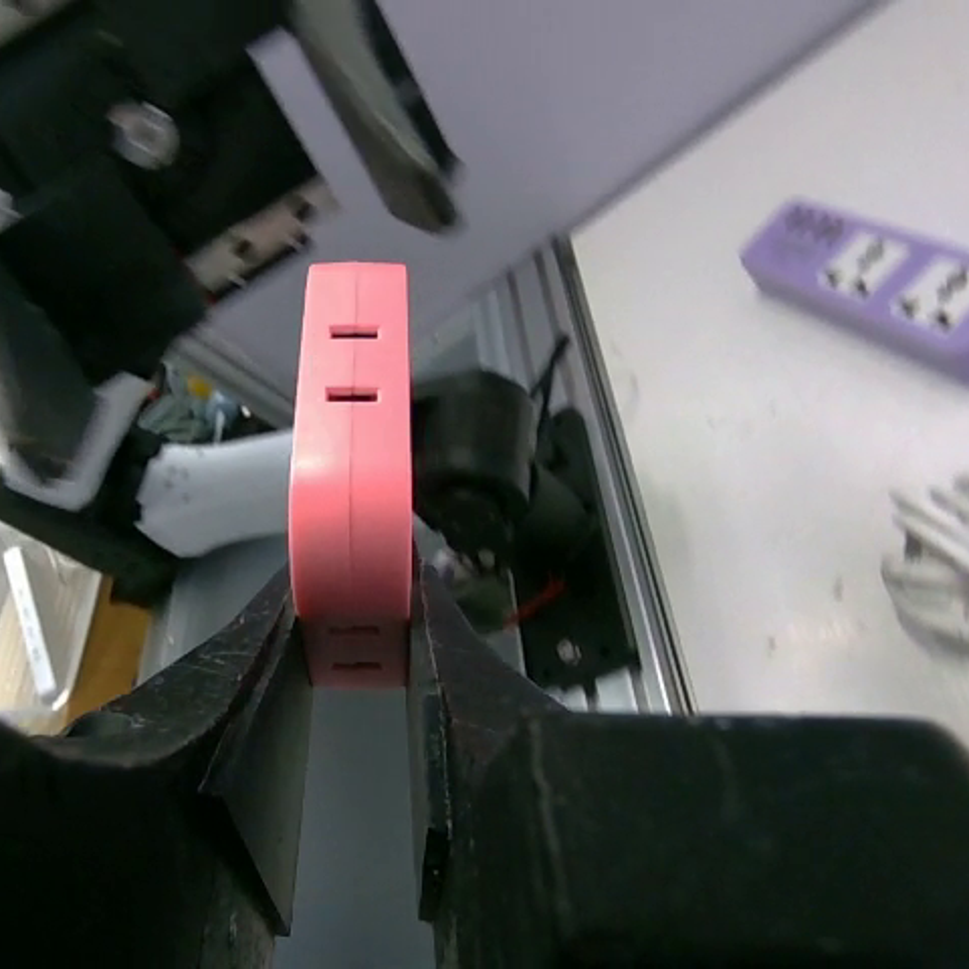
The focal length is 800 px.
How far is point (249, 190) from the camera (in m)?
0.22
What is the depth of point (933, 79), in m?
0.48
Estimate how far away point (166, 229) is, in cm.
21.9
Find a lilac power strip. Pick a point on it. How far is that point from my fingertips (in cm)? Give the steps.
Where the fingertips would meet: at (360, 579), depth ~ 14.9 cm
Lilac power strip: at (935, 301), depth ~ 37.8 cm
Forward = object depth - fingertip depth = 37.8 - 14.9 = 22.9 cm
Right of the fingertips ~ 26.9 cm
Down from the fingertips ~ -10.5 cm
Total distance = sqrt(forward**2 + right**2 + down**2) = sqrt(22.9**2 + 26.9**2 + (-10.5)**2) = 36.9 cm
